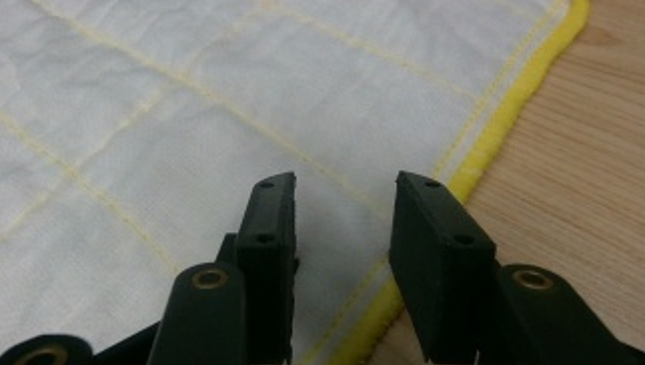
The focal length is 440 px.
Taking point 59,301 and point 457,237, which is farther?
point 59,301

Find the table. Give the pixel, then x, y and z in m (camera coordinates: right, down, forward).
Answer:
(639, 153), at (0.090, -0.008, 0.128)

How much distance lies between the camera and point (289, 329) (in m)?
0.079

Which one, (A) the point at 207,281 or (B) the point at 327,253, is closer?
(A) the point at 207,281

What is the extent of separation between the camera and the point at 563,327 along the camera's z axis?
0.191 feet

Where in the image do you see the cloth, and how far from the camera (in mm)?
(81,103), 139 mm

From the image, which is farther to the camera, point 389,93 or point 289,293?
point 389,93

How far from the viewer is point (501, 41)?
0.151 metres

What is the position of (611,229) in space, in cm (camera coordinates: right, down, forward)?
(7.5, 1.2, 11.6)

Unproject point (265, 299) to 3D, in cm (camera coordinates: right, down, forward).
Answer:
(-1.0, 2.0, 7.3)

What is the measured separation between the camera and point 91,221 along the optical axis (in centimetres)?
11.7

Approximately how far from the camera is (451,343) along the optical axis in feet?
0.243

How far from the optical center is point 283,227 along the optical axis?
7.7 cm

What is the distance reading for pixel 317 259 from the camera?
0.112m

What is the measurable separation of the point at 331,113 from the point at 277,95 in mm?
19

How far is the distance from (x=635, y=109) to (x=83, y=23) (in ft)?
0.624

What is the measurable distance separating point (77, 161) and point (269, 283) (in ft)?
0.290

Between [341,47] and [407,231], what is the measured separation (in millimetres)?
86

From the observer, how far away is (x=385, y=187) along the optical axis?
0.402 ft
